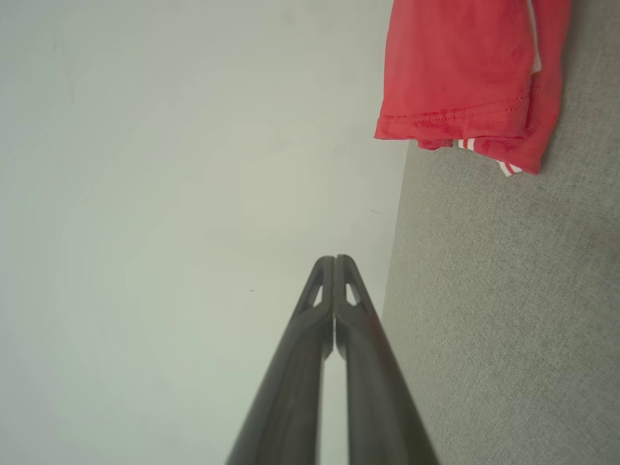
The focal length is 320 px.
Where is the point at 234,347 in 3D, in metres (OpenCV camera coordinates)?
(-0.165, 0.253, 0.704)

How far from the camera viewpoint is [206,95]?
1.821 feet

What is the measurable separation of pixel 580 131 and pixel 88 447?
42.40 inches

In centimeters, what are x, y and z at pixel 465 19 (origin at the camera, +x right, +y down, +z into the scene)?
(9.2, -12.6, 18.4)

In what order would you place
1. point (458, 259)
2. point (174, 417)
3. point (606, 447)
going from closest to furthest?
point (606, 447)
point (458, 259)
point (174, 417)

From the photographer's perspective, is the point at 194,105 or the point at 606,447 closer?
the point at 606,447

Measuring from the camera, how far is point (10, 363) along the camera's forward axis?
2.267 ft

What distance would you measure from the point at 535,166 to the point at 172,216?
589 millimetres

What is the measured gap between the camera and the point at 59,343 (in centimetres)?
70.0

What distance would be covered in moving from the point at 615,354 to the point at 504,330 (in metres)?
0.07

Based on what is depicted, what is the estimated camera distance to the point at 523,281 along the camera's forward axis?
0.18 meters

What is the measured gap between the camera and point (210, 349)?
0.71 meters

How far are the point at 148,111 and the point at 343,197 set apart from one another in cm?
35.4

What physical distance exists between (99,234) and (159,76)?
308 mm

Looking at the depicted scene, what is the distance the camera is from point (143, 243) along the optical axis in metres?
0.64

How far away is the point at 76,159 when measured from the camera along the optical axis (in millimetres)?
598

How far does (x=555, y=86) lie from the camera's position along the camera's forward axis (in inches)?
6.30

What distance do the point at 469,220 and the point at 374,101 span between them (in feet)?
1.19

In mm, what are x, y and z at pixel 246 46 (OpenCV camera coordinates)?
(-98, -290, 531)

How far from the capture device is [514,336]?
17.9 cm

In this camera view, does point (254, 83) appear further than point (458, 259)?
Yes

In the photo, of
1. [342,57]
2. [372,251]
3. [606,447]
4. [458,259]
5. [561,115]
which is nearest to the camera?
[606,447]

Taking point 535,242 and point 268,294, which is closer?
point 535,242
